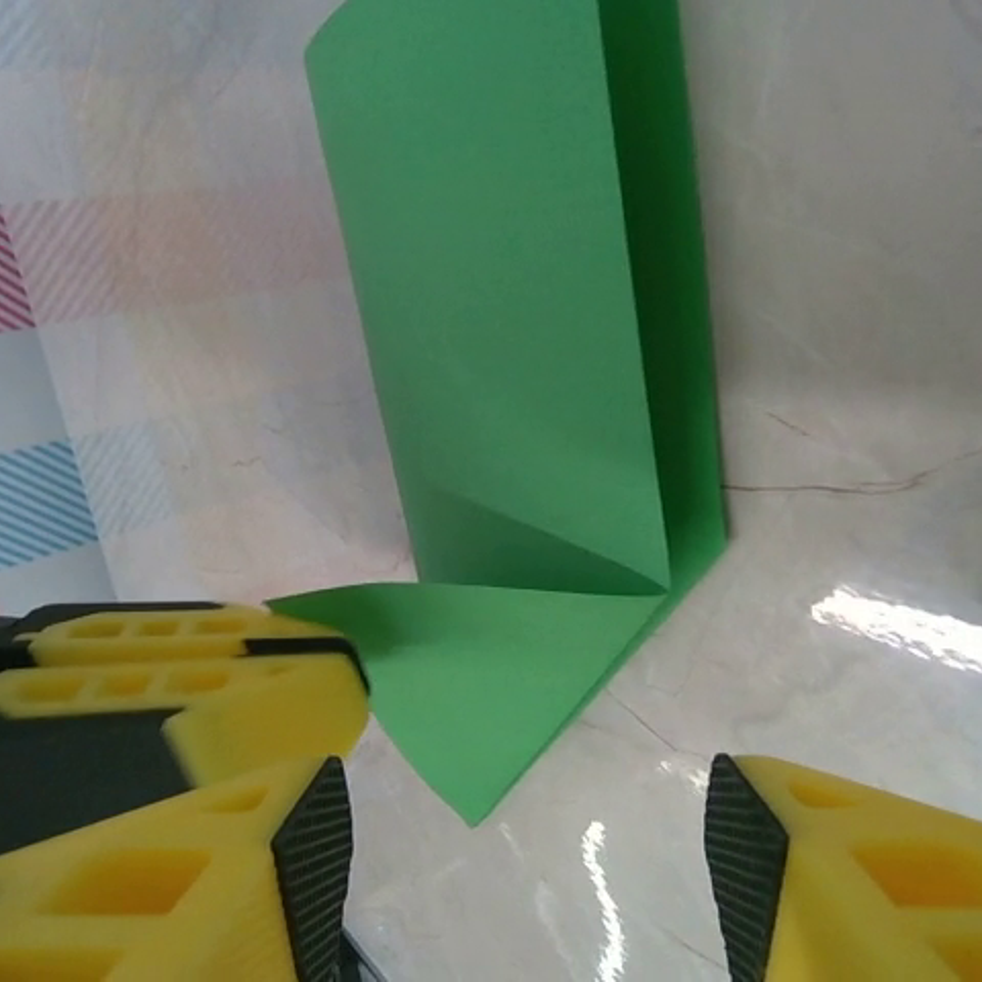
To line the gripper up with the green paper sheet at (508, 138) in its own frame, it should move 0.1 inches to the left and 2.6 inches up.
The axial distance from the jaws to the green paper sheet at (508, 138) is 2.8 inches.
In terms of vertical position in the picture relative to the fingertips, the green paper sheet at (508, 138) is further up.
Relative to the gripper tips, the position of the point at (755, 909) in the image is lower.
